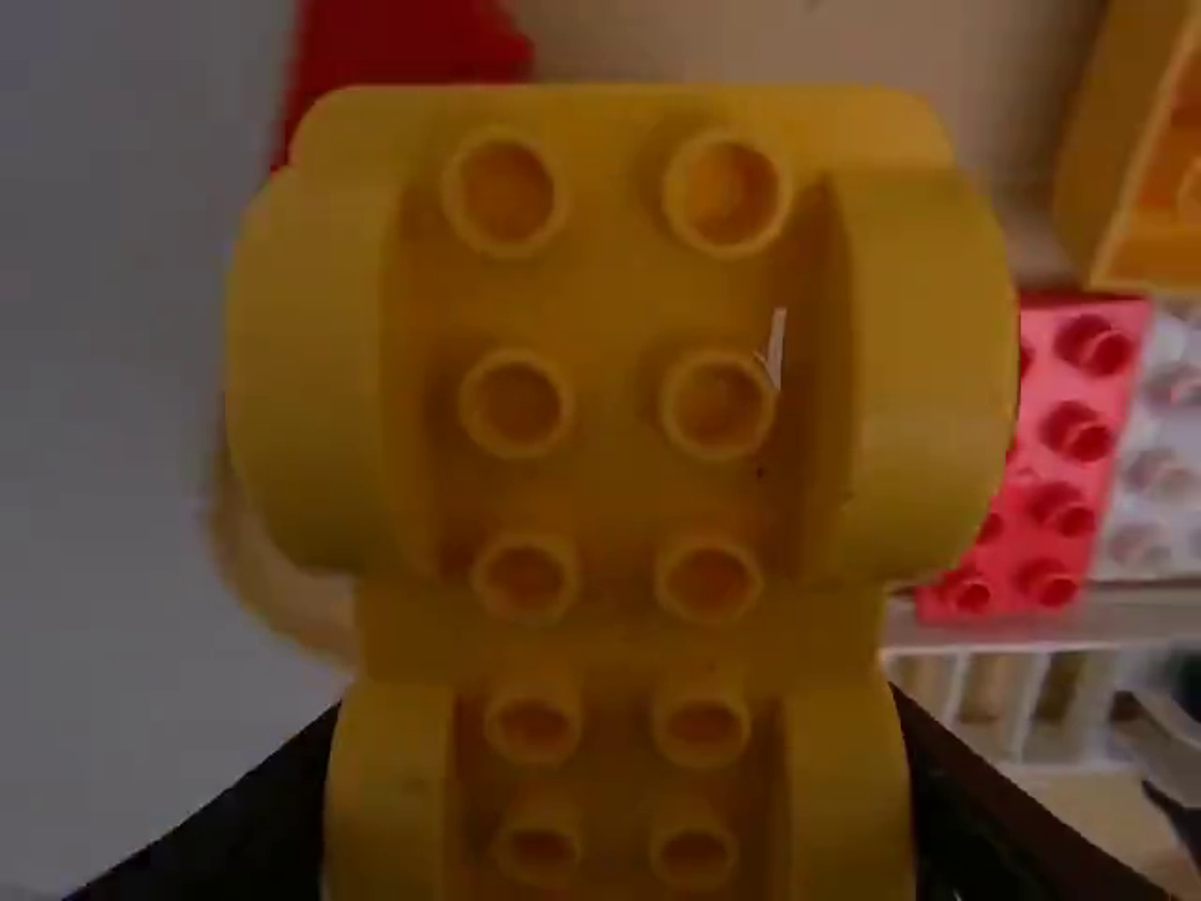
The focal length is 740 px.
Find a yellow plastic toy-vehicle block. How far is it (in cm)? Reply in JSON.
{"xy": [623, 549], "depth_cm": 6.5}
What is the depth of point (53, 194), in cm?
12.5
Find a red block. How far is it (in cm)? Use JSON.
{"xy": [470, 55], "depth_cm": 9.6}
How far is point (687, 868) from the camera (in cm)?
7.6
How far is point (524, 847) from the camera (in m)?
0.07
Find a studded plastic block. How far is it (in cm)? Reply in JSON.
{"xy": [1153, 524], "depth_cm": 13.5}
